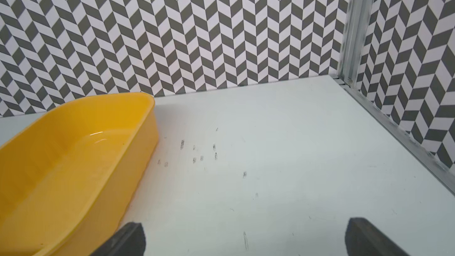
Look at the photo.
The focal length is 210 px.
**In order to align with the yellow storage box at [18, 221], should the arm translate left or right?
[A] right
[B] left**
[B] left

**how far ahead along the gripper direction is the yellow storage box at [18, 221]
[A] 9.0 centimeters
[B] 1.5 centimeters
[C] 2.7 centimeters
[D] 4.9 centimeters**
[A] 9.0 centimeters

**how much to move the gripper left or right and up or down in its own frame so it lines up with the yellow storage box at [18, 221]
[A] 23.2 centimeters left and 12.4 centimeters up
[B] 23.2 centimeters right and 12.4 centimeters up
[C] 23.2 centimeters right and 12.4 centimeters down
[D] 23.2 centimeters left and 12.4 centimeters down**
[D] 23.2 centimeters left and 12.4 centimeters down

